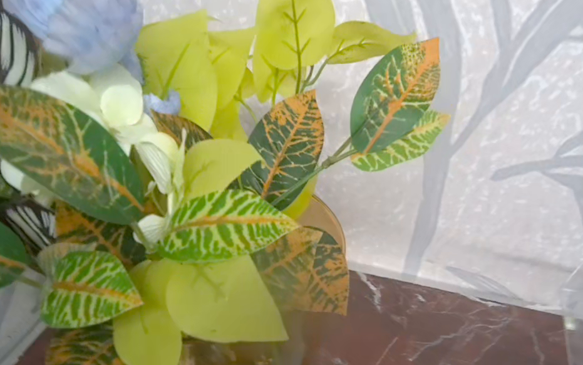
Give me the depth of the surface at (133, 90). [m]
Roughly 0.185 meters
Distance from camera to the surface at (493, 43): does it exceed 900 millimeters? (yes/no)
No
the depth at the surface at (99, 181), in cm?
Roughly 14.8 centimeters
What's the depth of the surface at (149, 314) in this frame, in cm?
Roughly 14.9 centimeters
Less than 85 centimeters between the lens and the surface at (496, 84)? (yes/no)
Yes
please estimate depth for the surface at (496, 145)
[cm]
Roughly 44.4 centimeters
